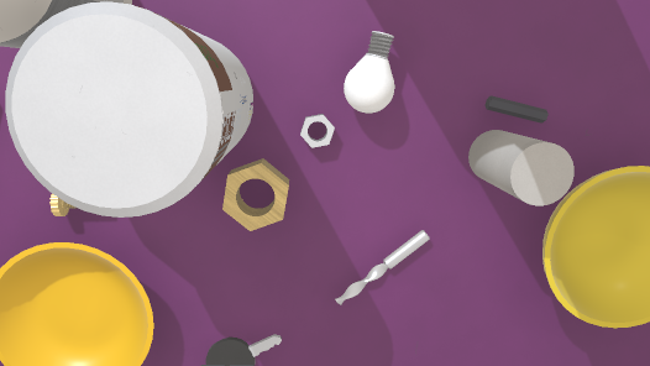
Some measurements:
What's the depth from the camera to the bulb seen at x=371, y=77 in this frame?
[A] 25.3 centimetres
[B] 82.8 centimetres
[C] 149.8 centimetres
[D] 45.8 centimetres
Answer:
[A]
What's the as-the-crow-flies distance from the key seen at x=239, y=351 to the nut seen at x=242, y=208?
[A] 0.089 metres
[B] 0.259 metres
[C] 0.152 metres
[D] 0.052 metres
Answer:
[A]
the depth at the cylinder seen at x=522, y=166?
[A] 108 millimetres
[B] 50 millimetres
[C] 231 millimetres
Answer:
[C]
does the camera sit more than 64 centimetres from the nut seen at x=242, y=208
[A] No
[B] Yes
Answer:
[A]
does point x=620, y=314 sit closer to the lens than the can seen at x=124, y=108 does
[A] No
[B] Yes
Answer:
[A]
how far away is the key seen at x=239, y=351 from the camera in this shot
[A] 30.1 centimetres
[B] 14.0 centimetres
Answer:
[A]
